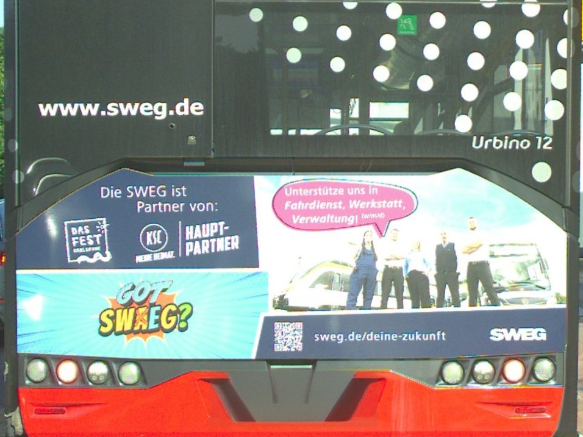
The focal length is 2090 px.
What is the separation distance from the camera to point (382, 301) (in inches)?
356

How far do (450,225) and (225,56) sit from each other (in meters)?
1.22

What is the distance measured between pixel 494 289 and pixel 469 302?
0.13 m

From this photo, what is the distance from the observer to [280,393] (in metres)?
9.12

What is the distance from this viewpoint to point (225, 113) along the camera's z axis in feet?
29.7

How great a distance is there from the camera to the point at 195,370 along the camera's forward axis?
358 inches

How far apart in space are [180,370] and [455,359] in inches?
46.9

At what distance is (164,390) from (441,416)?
1.20 meters

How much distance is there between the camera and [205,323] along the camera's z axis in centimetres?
905

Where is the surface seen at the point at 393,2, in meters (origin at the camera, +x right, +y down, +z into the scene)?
(0.44, -0.92, 9.01)

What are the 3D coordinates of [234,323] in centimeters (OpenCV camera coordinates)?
(-25, 46, 908)

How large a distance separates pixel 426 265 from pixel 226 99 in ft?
3.68

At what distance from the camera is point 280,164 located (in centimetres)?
904

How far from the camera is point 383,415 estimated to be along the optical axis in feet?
29.8

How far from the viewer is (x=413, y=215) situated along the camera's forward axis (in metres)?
9.03

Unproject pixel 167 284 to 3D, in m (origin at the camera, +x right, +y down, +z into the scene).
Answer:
(-0.54, 0.28, 9.09)

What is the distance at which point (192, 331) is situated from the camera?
29.8 feet

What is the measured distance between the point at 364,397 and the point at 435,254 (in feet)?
2.32
